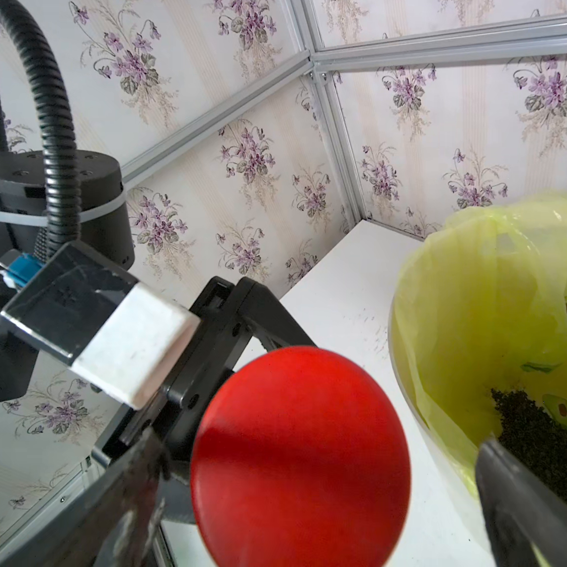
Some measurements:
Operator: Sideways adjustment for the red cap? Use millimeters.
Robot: 5 millimetres to the left
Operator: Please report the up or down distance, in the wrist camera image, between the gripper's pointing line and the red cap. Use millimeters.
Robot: 7 millimetres down
